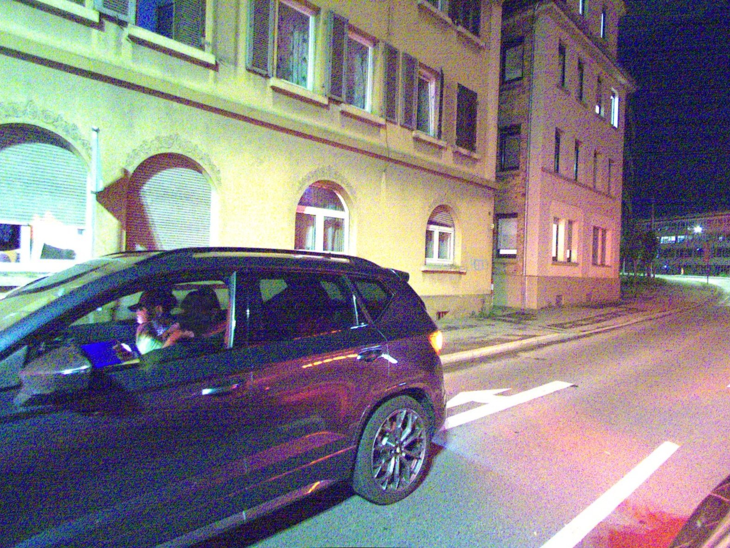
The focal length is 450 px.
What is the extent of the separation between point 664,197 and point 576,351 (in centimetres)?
5796

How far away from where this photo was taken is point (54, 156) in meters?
5.96

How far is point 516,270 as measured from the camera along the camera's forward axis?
53.4 feet

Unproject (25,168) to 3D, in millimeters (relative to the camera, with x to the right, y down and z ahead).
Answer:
(-4360, -1300, 5753)

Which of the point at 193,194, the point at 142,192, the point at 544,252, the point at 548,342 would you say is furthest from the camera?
the point at 544,252

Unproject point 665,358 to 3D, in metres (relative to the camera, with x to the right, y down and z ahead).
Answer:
(5.17, 1.39, 7.86)

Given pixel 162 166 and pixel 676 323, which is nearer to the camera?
pixel 162 166

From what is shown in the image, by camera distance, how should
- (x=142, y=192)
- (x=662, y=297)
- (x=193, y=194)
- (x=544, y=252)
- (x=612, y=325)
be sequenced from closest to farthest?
(x=142, y=192)
(x=193, y=194)
(x=612, y=325)
(x=544, y=252)
(x=662, y=297)

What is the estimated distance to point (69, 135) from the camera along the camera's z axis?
5898mm

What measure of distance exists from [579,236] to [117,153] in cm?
1705

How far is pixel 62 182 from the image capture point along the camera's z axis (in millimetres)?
6040

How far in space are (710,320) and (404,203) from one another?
10652mm

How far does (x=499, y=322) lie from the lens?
1165 centimetres

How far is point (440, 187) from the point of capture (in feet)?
38.3

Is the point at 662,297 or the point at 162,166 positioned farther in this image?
the point at 662,297

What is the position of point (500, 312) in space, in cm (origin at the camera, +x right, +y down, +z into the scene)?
(426, 114, 1426)

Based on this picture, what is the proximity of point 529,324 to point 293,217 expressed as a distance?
6553 mm

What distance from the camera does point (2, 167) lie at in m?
5.60

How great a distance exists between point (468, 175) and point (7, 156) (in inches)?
393

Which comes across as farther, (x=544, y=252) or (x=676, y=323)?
(x=544, y=252)

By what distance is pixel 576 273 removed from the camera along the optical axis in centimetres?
1808

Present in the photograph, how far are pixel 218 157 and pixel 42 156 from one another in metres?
2.39

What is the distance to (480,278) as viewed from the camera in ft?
43.2
